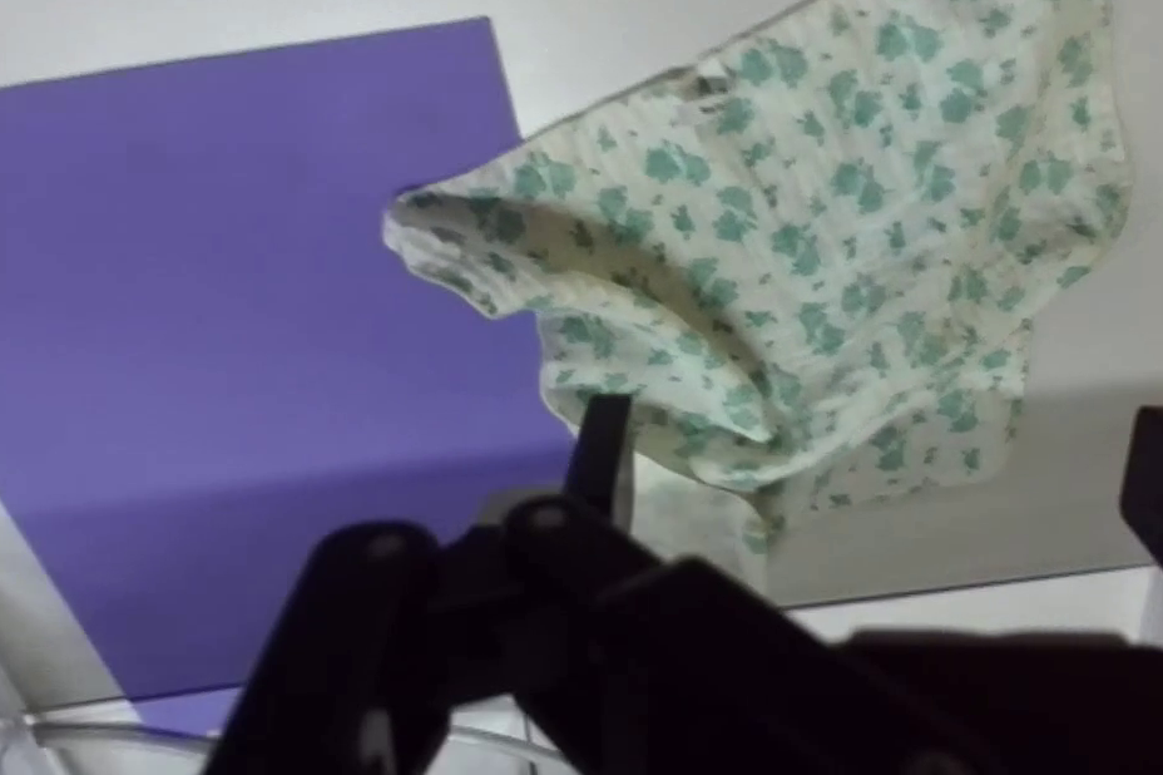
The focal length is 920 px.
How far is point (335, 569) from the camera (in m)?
0.102
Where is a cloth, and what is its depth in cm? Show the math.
Location: (870, 184)
Opposite edges: (549, 407), (1121, 124)
Size in pixels = sqrt((1121 - 549)^2 + (407 - 124)^2) = 638 px
Physical size ≈ 27.5 cm
Distance = focal length * physical size / size in pixels = 920 * 27.5 / 638 = 39.7 cm
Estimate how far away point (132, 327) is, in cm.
37.8
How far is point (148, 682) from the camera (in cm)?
46.5
